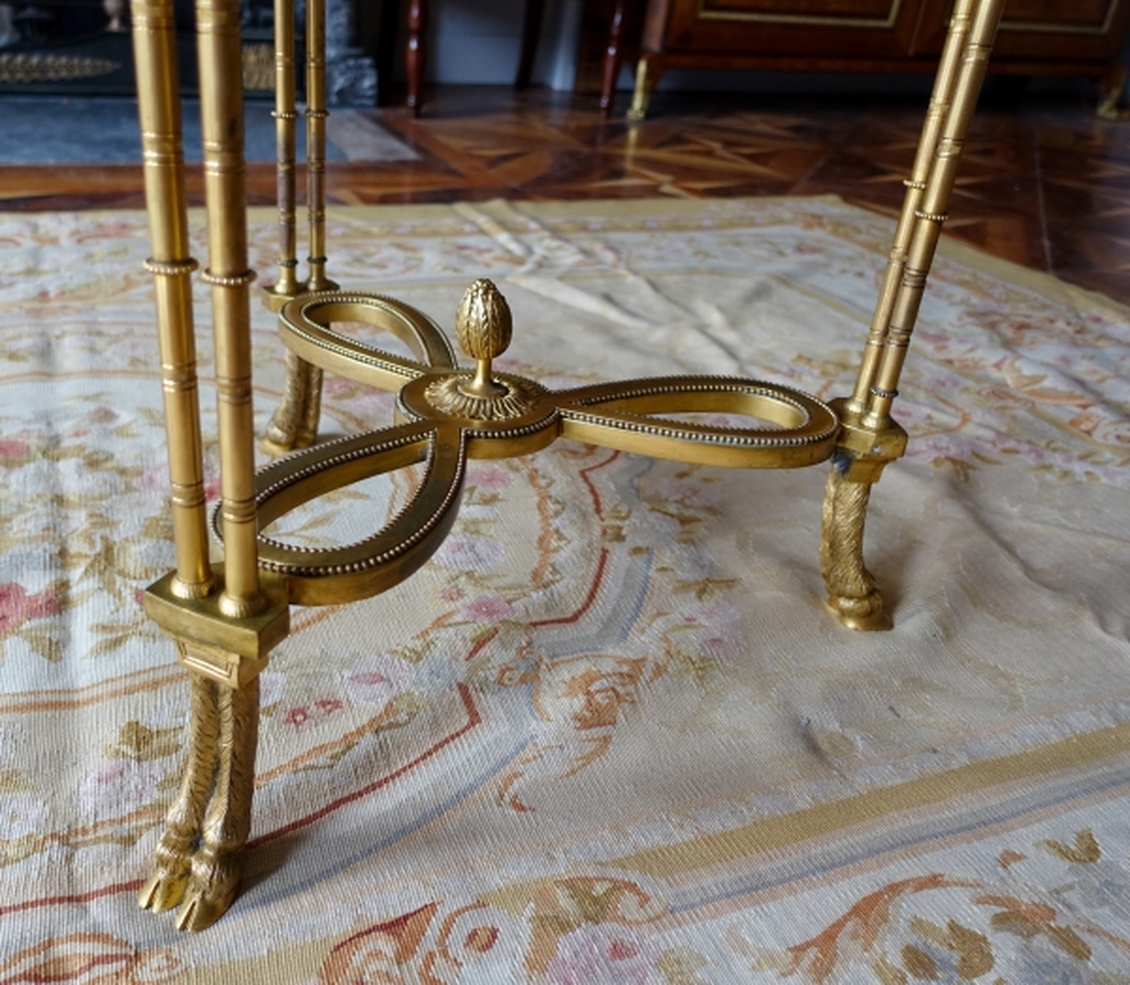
* **distance camera to the hoof shaped foot at (209, 889):** 82.8cm
* **the spot at (483, 759)–the bronze finial at (484, 336) distance:** 25.6cm
* **the bronze finial at (484, 336) z distance from camera:** 98.7cm
* **3D dist the oval bronze loop at (705, 441) to the spot at (400, 686):** 24.1cm
* **the oval bronze loop at (705, 441) distance to camera:** 99.8cm
